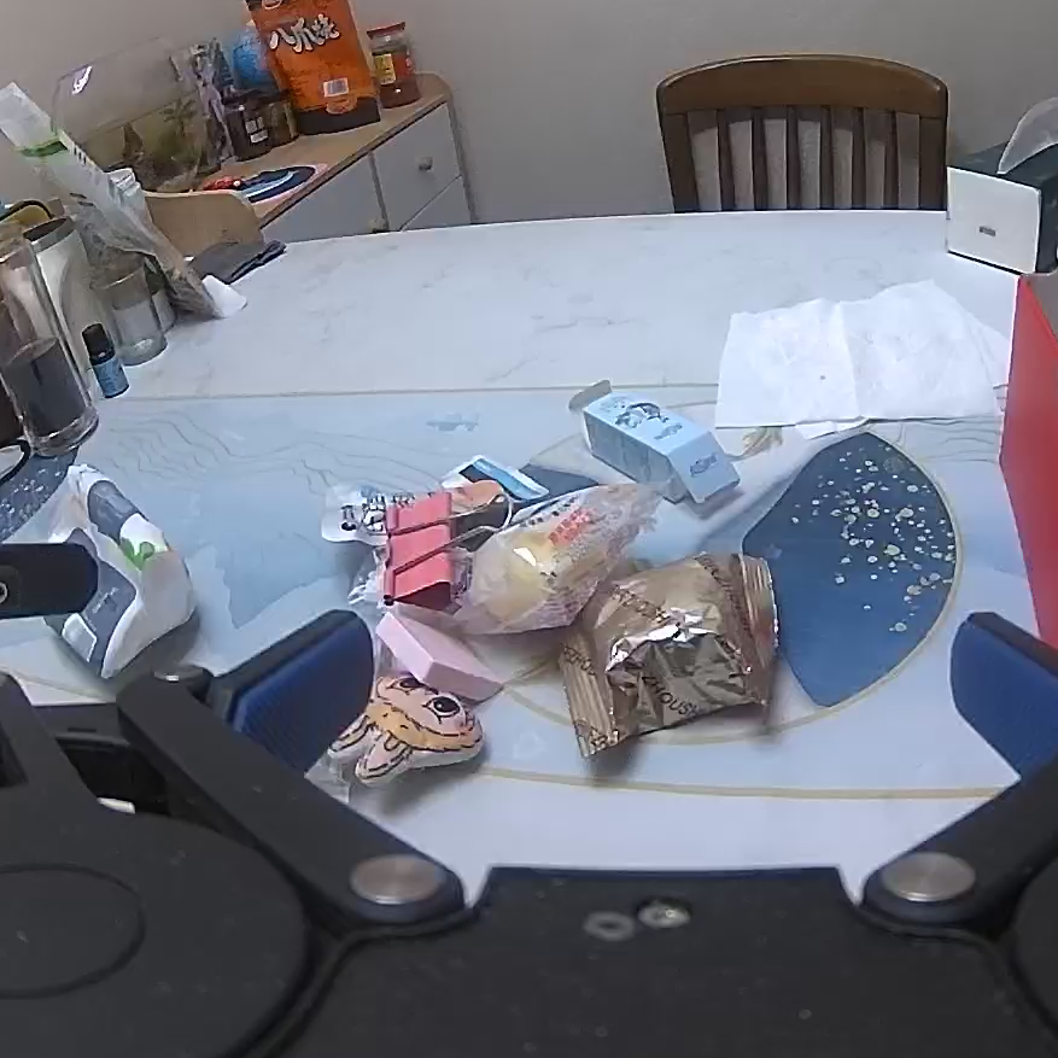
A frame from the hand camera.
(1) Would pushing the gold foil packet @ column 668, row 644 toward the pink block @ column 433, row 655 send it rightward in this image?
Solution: no
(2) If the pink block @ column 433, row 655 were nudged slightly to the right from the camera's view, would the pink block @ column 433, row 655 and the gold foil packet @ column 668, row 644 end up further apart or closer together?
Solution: closer together
